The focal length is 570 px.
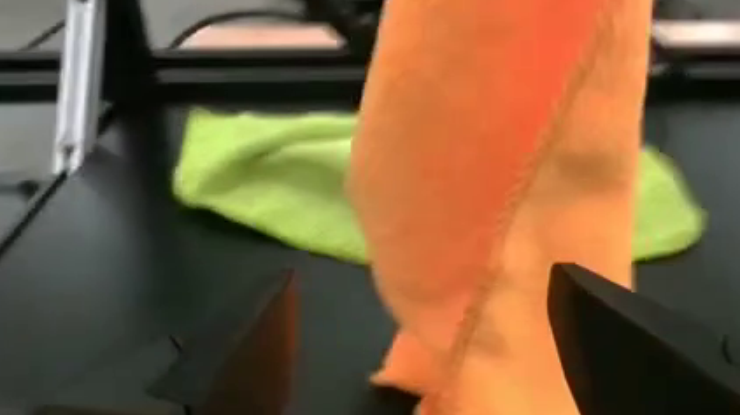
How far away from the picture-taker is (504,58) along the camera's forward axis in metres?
0.129

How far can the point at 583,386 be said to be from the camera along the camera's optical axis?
9.3cm

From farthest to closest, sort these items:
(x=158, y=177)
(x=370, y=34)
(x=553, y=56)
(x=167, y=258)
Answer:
1. (x=370, y=34)
2. (x=158, y=177)
3. (x=167, y=258)
4. (x=553, y=56)

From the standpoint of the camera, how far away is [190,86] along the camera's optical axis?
1.513ft

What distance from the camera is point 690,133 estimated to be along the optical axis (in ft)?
1.348

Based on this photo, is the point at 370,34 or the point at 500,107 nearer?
the point at 500,107

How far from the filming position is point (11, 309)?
0.907 feet

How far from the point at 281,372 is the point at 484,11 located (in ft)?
0.286

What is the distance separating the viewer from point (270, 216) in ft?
1.065

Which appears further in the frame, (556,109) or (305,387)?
(305,387)

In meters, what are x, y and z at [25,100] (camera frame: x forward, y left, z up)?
(0.472, 0.291, 0.090)

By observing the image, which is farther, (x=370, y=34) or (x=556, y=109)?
(x=370, y=34)

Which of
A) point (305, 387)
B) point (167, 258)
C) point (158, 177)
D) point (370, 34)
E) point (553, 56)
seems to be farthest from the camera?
point (370, 34)

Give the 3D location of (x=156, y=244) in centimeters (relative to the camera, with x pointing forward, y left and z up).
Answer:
(31.7, 11.9, -2.0)

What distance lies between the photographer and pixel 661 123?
425 mm

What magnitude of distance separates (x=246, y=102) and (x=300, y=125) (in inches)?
4.70

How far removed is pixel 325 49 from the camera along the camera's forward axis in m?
0.498

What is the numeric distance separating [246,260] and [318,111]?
17.3 centimetres

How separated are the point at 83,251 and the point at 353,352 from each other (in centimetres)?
16.5

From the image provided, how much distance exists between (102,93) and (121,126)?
3.3 cm

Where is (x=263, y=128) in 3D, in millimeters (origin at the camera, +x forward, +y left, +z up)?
(372, 70, 52)

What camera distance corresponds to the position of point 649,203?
314 mm

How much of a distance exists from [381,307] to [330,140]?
0.386 ft
